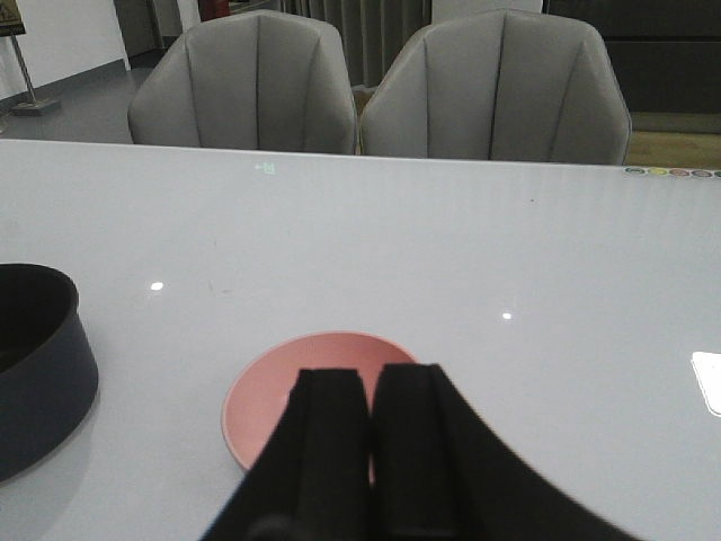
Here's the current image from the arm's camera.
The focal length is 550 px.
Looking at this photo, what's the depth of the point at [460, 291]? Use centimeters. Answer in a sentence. By my estimate, the point at [460, 291] is 55.3 centimetres from the camera.
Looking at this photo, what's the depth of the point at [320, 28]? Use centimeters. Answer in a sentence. By my estimate, the point at [320, 28] is 113.1 centimetres from the camera.
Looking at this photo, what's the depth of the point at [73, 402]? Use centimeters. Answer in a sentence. By my estimate, the point at [73, 402] is 41.3 centimetres from the camera.
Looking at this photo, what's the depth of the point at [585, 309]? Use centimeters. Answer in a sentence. By my estimate, the point at [585, 309] is 52.0 centimetres from the camera.
